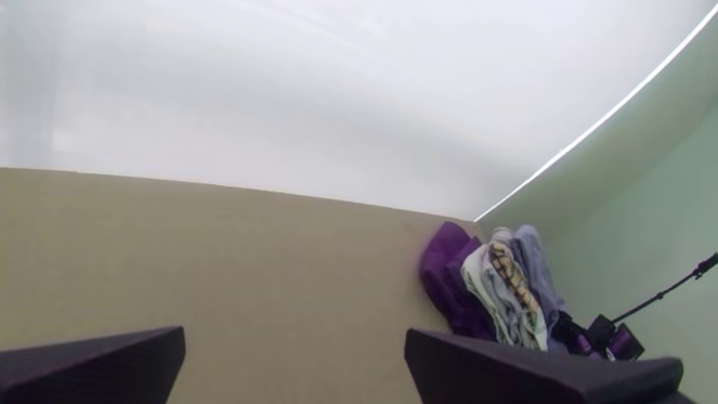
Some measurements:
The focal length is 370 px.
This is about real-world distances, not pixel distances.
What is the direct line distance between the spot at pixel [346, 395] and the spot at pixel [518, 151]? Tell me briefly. About 32.0 inches.
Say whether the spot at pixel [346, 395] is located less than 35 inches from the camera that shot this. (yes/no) Yes
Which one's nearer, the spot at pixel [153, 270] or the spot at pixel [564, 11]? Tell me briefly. The spot at pixel [153, 270], it seems.
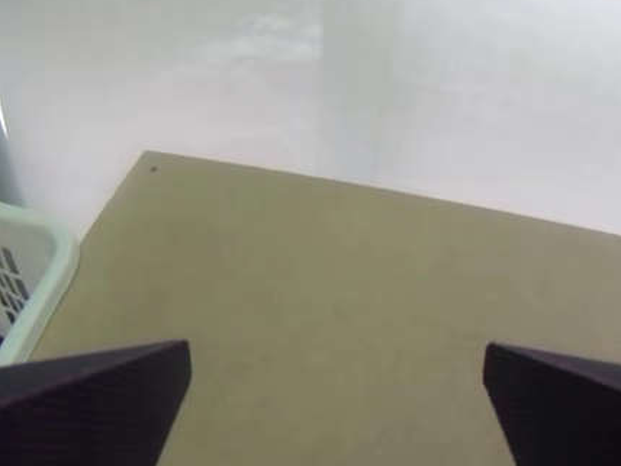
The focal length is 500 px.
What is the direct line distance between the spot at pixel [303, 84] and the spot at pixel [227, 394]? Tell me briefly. About 13.7 inches.
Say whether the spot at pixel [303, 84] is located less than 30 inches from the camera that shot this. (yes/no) Yes
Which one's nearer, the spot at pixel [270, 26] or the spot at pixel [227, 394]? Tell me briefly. The spot at pixel [227, 394], it seems.
